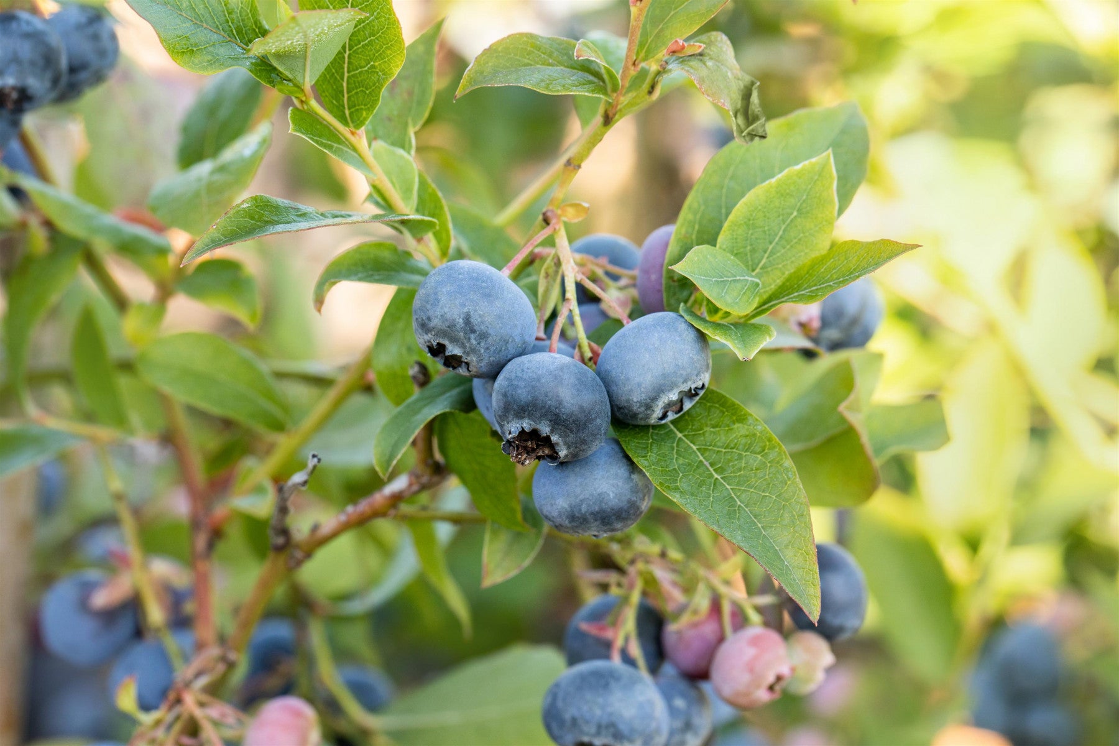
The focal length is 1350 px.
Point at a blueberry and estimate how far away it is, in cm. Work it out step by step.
Position in the image: (472, 317)
Edge pixels: (419, 290), (527, 348)
Apparent size = sqrt((527 - 419)^2 + (348 - 290)^2) = 123 px
Real size ≈ 1.5 cm
Depth = focal length * real size / apparent size = 1350 * 1.5 / 123 = 16.5 cm
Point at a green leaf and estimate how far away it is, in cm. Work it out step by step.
Position in the image: (283, 222)
Edge pixels: (198, 237), (431, 219)
Apparent size = sqrt((431 - 198)^2 + (237 - 219)^2) = 234 px
Real size ≈ 2.7 cm
Depth = focal length * real size / apparent size = 1350 * 2.7 / 234 = 15.6 cm
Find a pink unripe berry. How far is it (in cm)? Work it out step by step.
Position in the image: (751, 667)
Edge pixels: (724, 700), (778, 634)
Apparent size = sqrt((778 - 724)^2 + (700 - 634)^2) = 85 px
Real size ≈ 1.2 cm
Depth = focal length * real size / apparent size = 1350 * 1.2 / 85 = 19.1 cm
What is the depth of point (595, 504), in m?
0.167
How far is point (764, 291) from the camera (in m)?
0.175
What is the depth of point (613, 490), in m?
0.168
